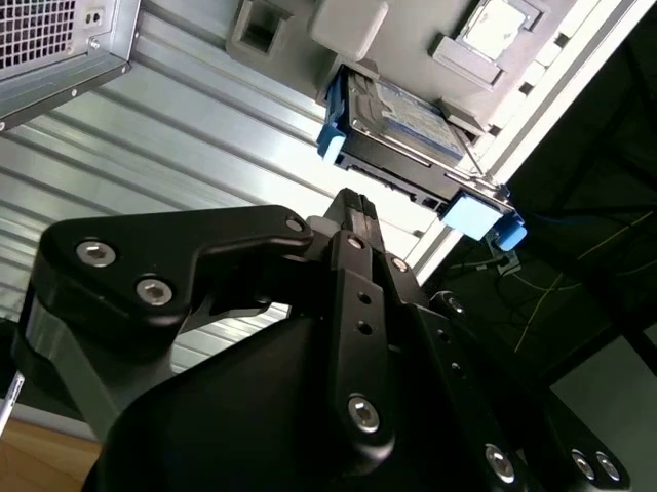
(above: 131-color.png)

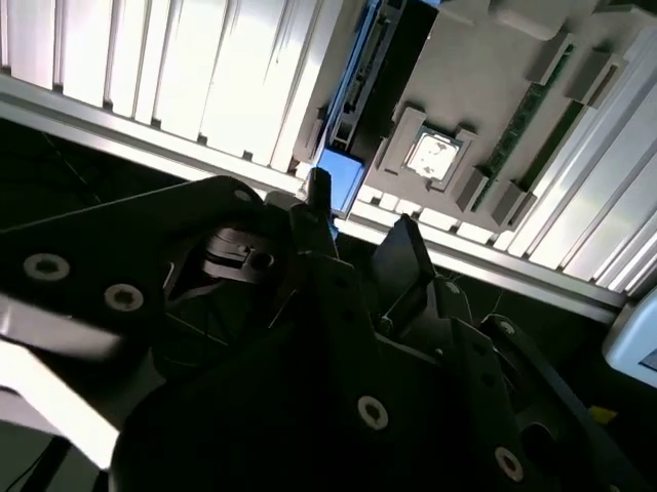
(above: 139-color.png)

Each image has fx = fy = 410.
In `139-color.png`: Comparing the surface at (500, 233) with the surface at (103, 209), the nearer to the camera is the surface at (103, 209).
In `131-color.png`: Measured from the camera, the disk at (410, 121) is 25 centimetres away.
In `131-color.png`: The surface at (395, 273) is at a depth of 12 centimetres.
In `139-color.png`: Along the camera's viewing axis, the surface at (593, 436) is 9 centimetres out.
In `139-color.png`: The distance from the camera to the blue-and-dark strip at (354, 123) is 18 centimetres.
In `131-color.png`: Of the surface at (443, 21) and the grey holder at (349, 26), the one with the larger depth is the surface at (443, 21).
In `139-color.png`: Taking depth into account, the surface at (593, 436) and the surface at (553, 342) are 171 centimetres apart.
